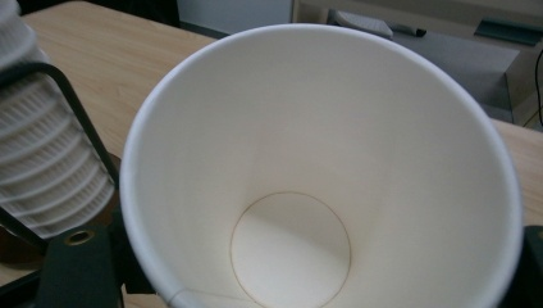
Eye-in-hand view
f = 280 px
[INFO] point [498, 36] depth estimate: 106.5cm.
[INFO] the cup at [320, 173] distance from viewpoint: 13.1cm.
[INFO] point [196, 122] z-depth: 8.9cm.
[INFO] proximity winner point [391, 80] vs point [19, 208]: Point [391, 80].
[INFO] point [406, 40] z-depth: 185.6cm.
